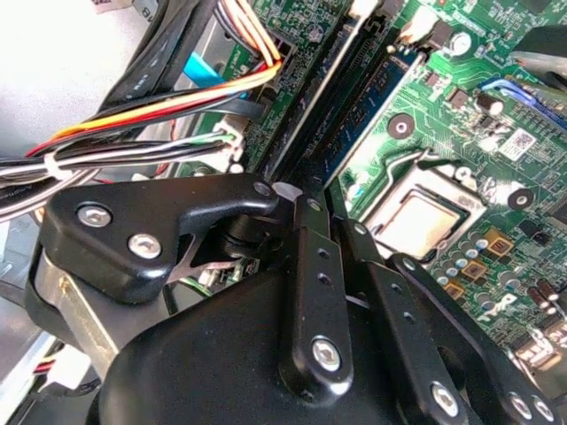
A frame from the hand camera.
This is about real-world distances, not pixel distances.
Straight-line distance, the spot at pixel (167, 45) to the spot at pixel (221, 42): 6.0 cm.
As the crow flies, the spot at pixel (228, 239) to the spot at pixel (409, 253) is 11.4 cm.
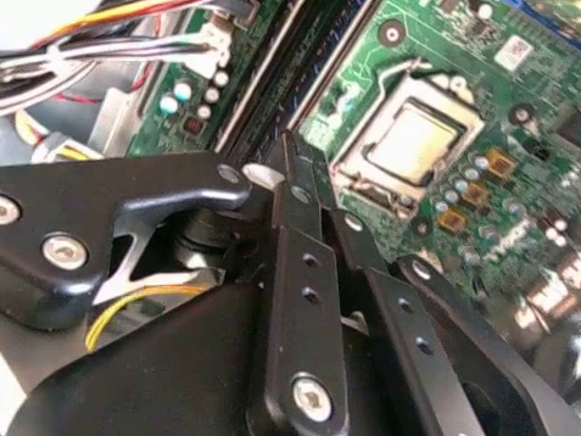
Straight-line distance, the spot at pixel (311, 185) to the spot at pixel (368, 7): 9.8 cm.
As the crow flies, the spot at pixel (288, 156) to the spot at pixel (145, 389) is 9.5 cm.
